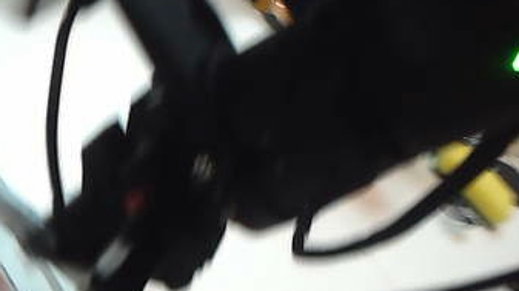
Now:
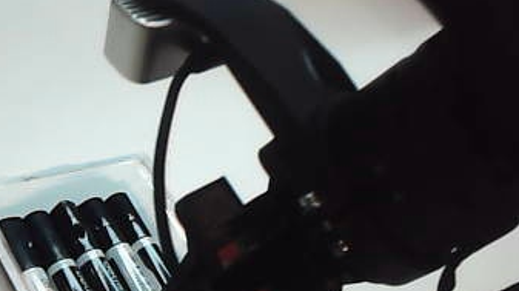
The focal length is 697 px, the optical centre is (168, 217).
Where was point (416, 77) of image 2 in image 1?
moved
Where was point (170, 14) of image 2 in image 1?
moved
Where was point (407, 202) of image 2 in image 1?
moved
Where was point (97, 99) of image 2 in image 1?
out of view
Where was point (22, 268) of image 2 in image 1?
out of view
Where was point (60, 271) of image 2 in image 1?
out of view
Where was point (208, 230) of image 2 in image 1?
moved
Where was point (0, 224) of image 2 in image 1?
out of view
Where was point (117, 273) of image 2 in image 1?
out of view
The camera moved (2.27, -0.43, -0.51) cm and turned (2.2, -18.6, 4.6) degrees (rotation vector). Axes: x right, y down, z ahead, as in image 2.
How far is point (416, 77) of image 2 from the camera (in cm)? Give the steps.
In image 1: it moved, so can't triangulate
Depth ≈ 18.6 cm
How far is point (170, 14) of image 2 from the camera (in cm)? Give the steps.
In image 1: it moved, so can't triangulate
Depth ≈ 22.6 cm
